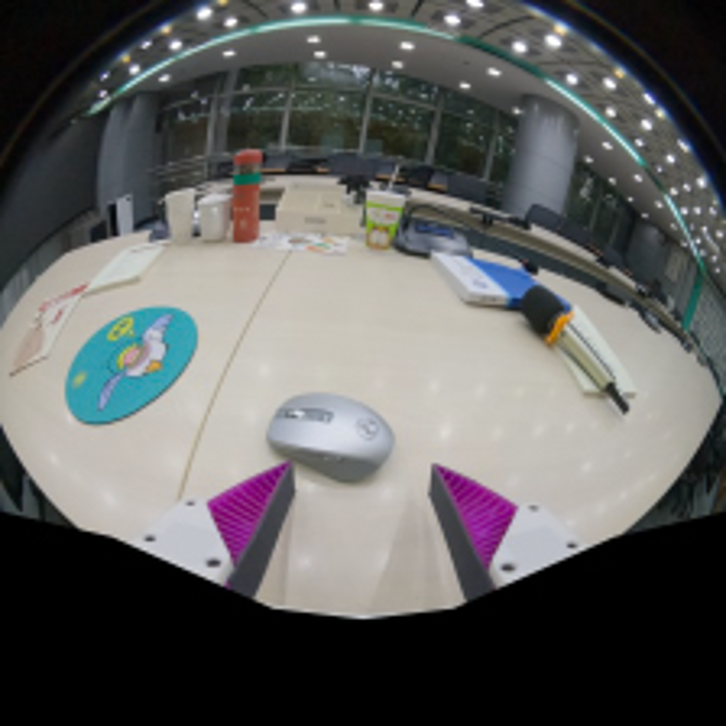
[request] How wide is the small grey oval mouse at pixel (338,435) where the fingers would close on it? Use a full sentence.
[reply] A grasp on the small grey oval mouse at pixel (338,435) requires a jaw opening of about 2.3 in.
[request] What is the depth value of the small grey oval mouse at pixel (338,435)? Use a full sentence.
[reply] The camera sees the small grey oval mouse at pixel (338,435) at a depth of 7.9 in.
